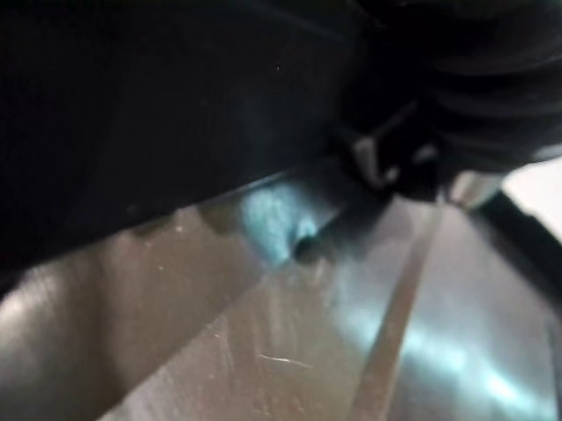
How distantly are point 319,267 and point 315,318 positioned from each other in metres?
0.015

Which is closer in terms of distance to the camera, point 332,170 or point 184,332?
point 184,332

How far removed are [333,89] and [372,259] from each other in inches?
2.29

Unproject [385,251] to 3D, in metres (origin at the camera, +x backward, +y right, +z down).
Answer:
(-0.101, 0.040, 0.016)

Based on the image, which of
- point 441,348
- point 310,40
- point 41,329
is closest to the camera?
point 41,329

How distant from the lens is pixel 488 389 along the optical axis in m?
0.098

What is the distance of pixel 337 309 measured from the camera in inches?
2.95

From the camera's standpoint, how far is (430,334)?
8.8cm

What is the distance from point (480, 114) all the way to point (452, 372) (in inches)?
3.75

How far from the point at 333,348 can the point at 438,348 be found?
0.045 meters

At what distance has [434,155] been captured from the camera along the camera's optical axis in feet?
0.410

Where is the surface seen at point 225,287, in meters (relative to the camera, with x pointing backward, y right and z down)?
(-0.060, -0.012, 0.017)

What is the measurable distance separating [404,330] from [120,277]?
81mm

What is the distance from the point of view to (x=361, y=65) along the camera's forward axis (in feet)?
0.277

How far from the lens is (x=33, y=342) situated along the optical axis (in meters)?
0.042

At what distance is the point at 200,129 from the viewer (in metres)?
0.067

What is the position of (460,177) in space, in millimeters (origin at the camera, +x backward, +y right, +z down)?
(-137, 94, -17)

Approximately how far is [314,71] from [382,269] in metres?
0.068

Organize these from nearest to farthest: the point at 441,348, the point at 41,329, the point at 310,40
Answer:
the point at 41,329
the point at 310,40
the point at 441,348

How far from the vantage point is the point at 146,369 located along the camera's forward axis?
0.046 metres

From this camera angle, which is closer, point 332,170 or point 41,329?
point 41,329

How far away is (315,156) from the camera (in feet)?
0.322
